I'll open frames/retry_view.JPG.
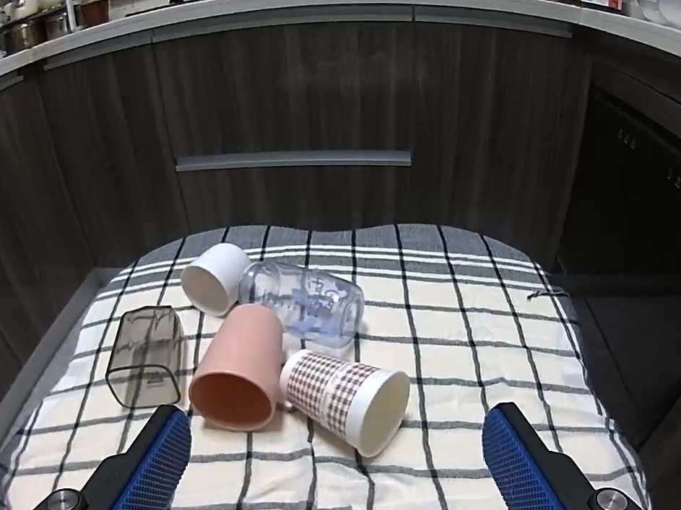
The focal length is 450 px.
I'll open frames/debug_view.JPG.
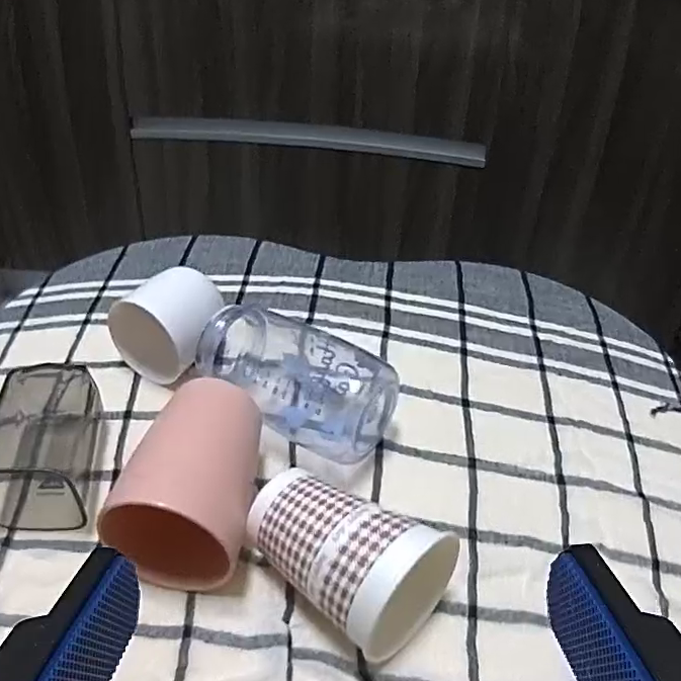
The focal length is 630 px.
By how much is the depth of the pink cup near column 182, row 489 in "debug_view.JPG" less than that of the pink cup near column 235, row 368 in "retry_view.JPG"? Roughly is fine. 52 mm
